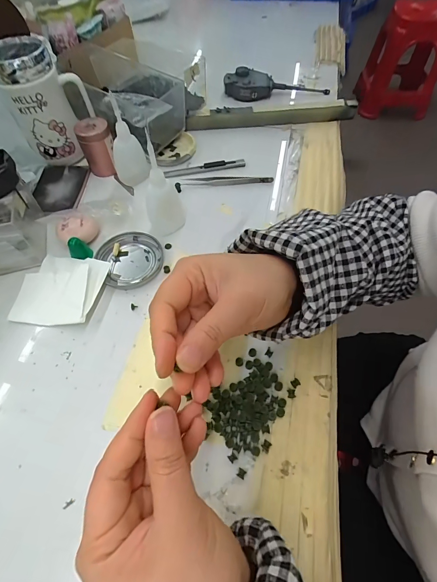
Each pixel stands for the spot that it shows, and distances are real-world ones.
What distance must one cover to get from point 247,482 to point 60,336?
0.227 metres

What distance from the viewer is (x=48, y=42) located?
1.539 ft

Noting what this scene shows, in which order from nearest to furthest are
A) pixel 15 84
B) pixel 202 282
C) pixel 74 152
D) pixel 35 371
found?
pixel 202 282 → pixel 35 371 → pixel 15 84 → pixel 74 152

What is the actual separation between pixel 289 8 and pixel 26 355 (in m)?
1.125

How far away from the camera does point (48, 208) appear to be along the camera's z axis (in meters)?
0.404

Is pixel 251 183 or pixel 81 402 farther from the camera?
pixel 251 183

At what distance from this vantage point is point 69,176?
44.5 centimetres

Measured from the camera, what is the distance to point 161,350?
167mm

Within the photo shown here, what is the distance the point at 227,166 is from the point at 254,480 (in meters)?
0.394

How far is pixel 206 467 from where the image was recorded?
248 mm

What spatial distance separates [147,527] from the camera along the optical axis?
0.491ft

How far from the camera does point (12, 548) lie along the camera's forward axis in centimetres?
22.5

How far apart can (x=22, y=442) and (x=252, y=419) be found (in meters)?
0.201

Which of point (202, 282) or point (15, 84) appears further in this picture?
point (15, 84)

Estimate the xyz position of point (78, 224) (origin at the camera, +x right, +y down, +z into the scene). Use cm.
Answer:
(-16.9, -8.1, 36.4)

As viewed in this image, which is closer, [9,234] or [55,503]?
[55,503]

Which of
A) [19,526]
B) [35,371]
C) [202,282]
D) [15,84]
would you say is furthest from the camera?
[15,84]

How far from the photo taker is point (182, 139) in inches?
19.03

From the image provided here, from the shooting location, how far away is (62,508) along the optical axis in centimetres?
23.7

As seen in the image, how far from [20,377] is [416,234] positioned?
1.351 feet

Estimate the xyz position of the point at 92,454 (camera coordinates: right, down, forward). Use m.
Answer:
(-0.107, 0.140, 0.257)

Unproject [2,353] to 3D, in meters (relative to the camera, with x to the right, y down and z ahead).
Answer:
(-0.217, 0.063, 0.304)

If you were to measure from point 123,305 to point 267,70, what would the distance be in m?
1.358
